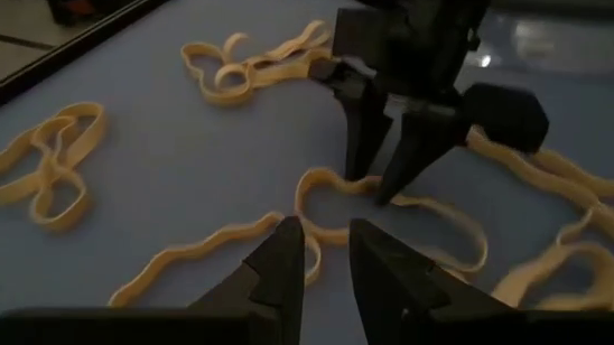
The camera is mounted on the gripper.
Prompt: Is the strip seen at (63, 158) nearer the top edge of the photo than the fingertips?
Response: yes

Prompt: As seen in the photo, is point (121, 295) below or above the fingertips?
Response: below

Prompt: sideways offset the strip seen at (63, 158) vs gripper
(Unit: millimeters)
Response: left: 237 mm

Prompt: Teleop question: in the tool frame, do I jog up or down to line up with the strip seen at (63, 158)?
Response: down

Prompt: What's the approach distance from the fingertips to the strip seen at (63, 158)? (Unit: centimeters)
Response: 23.6 cm

